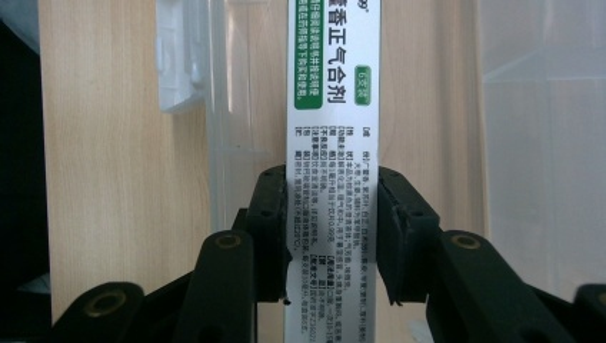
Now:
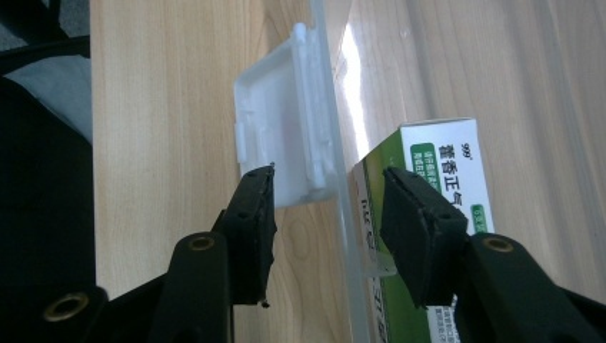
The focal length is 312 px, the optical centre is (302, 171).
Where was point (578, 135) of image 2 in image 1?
[477, 80]
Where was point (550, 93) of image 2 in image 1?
[461, 41]
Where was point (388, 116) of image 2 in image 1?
hidden
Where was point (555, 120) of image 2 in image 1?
[460, 66]
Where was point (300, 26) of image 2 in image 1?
out of view
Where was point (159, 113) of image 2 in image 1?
[103, 31]
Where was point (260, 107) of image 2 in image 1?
[177, 24]
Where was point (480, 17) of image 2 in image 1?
out of view
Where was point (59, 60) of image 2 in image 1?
out of view
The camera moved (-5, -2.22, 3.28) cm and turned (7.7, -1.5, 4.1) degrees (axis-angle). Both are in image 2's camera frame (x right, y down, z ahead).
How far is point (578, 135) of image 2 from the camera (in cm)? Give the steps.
Same point in image 1: (477, 80)
Lens distortion: small
Without the rotation = (477, 80) rotated by (-7.7, 1.5, -4.1) degrees = (477, 111)
Disparity in x = 477 − 578 = -101 px
Pixels from centre = 477 − 302 = 175 px
Depth = (focal length × move right − pixels from centre × move ahead) / disparity = (312 × (-5) − 175 × 3.28) / (-101) = (-1560 − 574) / (-101) = -2134 / (-101) = 21.1 cm
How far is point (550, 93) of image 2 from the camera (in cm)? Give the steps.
Same point in image 1: (461, 41)
Lens distortion: small
Without the rotation = (461, 41) rotated by (-7.7, 1.5, -4.1) degrees = (456, 76)
Disparity in x = 456 − 550 = -94 px
Pixels from centre = 456 − 302 = 154 px
Depth = (focal length × move right − pixels from centre × move ahead) / disparity = (312 × (-5) − 154 × 3.28) / (-94) = (-1560 − 505.12) / (-94) = -2065.12 / (-94) = 22.0 cm
